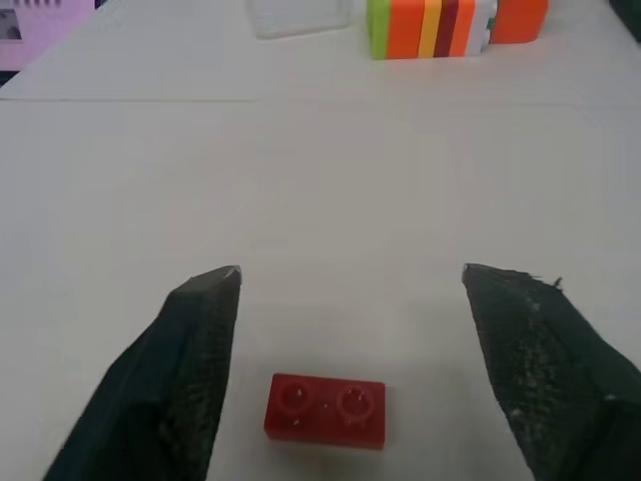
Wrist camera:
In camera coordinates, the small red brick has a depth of 111 mm.
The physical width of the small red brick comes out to 18 mm.
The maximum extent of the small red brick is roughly 33 mm.
